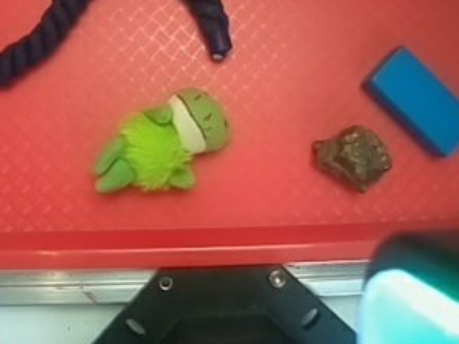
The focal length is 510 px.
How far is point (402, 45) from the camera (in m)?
0.275
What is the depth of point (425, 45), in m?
0.290
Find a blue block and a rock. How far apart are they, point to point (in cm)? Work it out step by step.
Blue block: pixel (419, 101), depth ≈ 27.3 cm
Rock: pixel (352, 155), depth ≈ 25.7 cm
Difference in the image plane ≈ 5.1 cm
Depth difference = 27.3 − 25.7 = 1.6 cm
Distance = √(difference in the image plane² + depth difference²) = √(5.1² + 1.6²) = 5.3 cm
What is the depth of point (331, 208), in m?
0.284
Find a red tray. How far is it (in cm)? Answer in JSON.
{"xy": [176, 233], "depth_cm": 27.9}
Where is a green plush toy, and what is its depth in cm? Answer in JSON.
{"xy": [160, 143], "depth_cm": 25.7}
